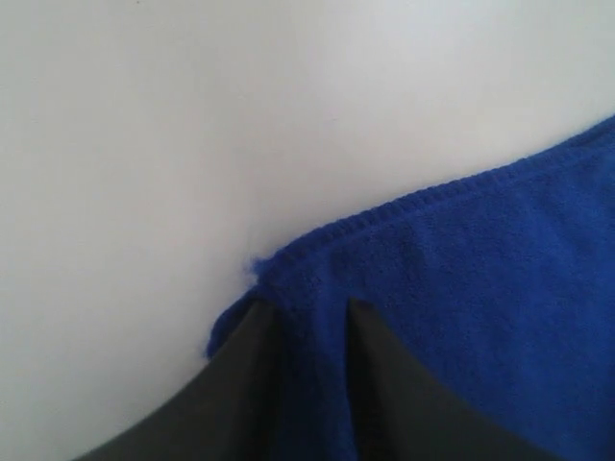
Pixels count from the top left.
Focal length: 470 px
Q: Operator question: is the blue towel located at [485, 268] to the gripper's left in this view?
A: No.
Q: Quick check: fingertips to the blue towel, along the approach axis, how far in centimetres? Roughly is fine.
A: 4 cm.
